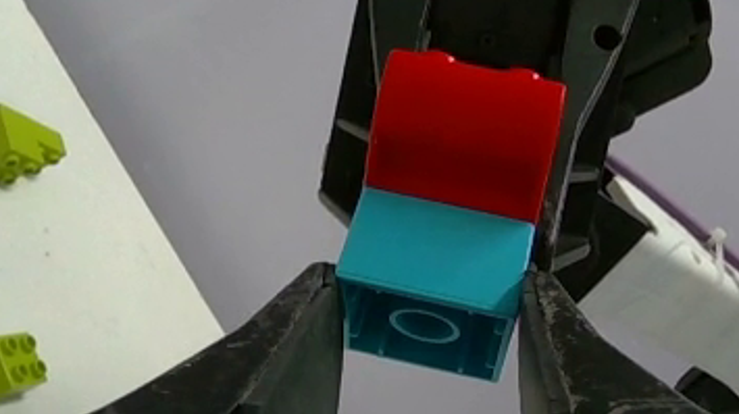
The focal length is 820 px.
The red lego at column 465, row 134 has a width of 3 cm.
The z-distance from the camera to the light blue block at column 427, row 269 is 14 cm.
